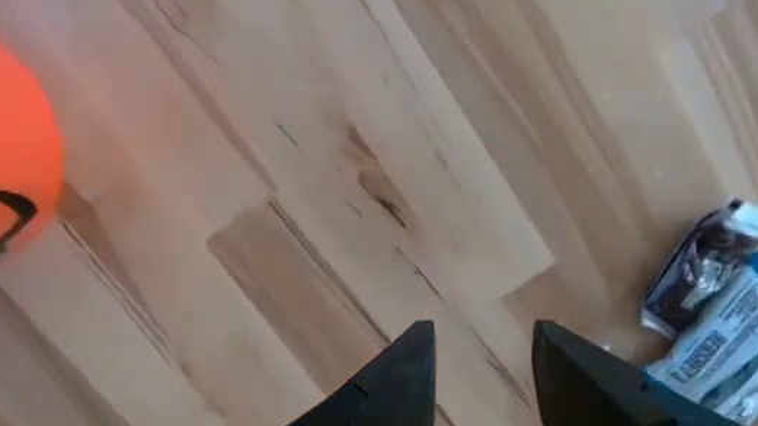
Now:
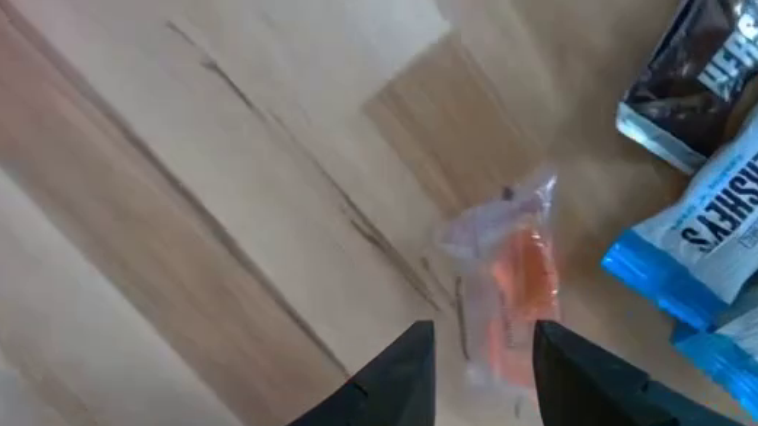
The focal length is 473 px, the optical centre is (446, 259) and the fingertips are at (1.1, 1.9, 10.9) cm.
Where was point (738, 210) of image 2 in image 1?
[698, 364]
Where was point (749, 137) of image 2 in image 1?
[703, 328]
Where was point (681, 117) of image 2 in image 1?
[670, 314]
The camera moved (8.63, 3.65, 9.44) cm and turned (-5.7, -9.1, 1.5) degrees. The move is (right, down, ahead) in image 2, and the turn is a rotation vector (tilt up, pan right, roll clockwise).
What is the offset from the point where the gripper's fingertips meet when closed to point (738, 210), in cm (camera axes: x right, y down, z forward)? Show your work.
Same point in image 1: (698, 364)
Lens distortion: small
With the camera's turn undone = (698, 364) rotated by (5.7, 9.1, -1.5) degrees = (801, 316)
Disparity in y = 316 - 210 = 106 px
Pixels from centre = 316 - 259 = 57 px
Depth = (focal length · move down - pixels from centre · move ahead) / disparity = (473 · 3.65 - 57 · 9.44) / 106 = (1726.45 - 538.08) / 106 = 1188.37 / 106 = 11.2 cm
Right of the camera = (x - centre x) · depth / focal length = (738 - 446) · 11.2 / 473 = 6.9 cm
Down from the camera = (y - centre y) · depth / focal length = (210 - 259) · 11.2 / 473 = -1.2 cm
Offset = (right, down, depth) - fingertips = (6.9, -1.2, 11.2) - (1.1, 1.9, 10.9) = (5.8, -3.1, 0.3) cm
Between the fingers? no
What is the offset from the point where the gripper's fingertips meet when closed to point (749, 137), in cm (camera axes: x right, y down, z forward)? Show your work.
Same point in image 1: (703, 328)
Lens distortion: small
With the camera's turn undone = (703, 328) rotated by (5.7, 9.1, -1.5) degrees = (809, 277)
Disparity in y = 277 - 137 = 140 px
Pixels from centre = 277 - 259 = 18 px
Depth = (focal length · move down - pixels from centre · move ahead) / disparity = (473 · 3.65 - 18 · 9.44) / 140 = (1726.45 - 169.92) / 140 = 1556.53 / 140 = 11.1 cm
Right of the camera = (x - centre x) · depth / focal length = (749 - 446) · 11.1 / 473 = 7.1 cm
Down from the camera = (y - centre y) · depth / focal length = (137 - 259) · 11.1 / 473 = -2.9 cm
Offset = (right, down, depth) - fingertips = (7.1, -2.9, 11.1) - (1.1, 1.9, 10.9) = (6.0, -4.8, 0.2) cm
Between the fingers? no
